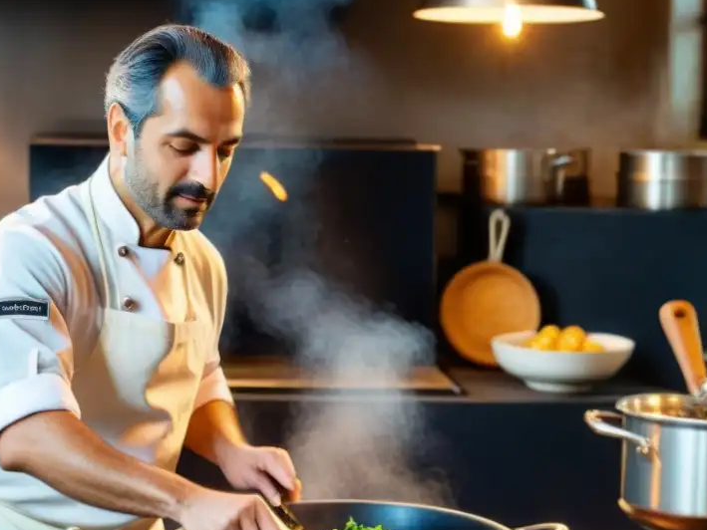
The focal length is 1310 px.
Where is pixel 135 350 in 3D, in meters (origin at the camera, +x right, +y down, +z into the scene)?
(-0.36, 0.14, 2.18)

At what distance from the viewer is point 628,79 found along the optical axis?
13.4 ft

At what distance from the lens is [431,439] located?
11.1ft

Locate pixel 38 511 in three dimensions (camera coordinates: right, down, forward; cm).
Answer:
(-52, 41, 215)

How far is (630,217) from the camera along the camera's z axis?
3750mm

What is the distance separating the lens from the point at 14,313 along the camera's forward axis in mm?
1891

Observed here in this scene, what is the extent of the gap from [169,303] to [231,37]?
177 centimetres

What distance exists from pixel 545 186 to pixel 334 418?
961 millimetres

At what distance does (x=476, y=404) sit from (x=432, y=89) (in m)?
1.12

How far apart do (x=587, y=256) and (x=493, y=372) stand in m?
0.43

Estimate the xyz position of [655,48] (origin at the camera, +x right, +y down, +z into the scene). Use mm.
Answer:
(926, -665, 4098)

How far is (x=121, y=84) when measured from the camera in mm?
2041

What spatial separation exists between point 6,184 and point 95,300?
1.91m

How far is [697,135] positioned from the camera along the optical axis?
413 cm

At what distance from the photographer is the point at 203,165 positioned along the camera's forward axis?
2000 millimetres

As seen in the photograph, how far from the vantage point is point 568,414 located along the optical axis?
3.40m

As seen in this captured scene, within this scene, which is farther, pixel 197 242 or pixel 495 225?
pixel 495 225

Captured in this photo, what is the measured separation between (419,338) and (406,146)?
545 millimetres

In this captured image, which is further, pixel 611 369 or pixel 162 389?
pixel 611 369

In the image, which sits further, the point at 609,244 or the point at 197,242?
the point at 609,244

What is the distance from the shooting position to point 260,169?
365 centimetres

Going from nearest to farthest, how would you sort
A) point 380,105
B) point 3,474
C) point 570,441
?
point 3,474
point 570,441
point 380,105

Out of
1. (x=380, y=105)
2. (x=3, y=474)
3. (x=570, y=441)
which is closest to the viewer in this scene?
(x=3, y=474)
